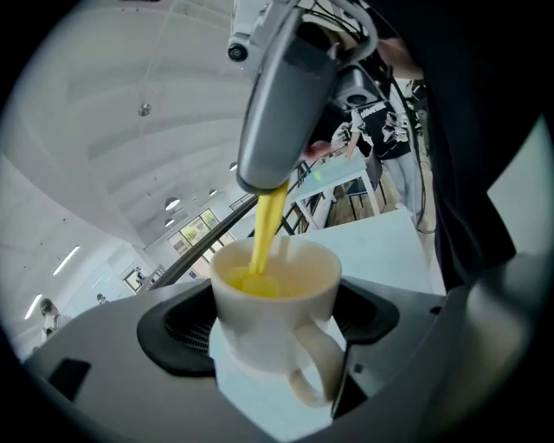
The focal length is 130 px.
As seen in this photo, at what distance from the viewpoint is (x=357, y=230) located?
42.8cm

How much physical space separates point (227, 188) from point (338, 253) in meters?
7.66

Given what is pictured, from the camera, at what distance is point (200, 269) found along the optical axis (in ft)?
21.83

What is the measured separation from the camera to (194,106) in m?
2.35

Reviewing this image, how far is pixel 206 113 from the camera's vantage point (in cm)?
289.3

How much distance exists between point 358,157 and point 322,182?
0.50m

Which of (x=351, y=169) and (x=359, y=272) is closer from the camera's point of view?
(x=359, y=272)

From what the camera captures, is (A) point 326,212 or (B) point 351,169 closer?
(B) point 351,169

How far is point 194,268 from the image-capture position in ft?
21.27

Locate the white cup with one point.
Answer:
(260, 301)

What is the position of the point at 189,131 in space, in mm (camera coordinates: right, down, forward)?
(-2549, -2523, 3045)

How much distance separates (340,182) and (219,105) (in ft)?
13.55

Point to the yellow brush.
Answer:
[268,221]

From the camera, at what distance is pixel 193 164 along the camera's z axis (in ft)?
15.50

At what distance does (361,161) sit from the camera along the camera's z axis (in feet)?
3.36

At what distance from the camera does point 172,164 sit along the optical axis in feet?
12.11

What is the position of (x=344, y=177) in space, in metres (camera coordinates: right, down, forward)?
(0.599, -0.332, 1.010)

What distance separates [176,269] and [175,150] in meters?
4.42

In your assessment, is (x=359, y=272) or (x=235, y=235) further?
(x=235, y=235)
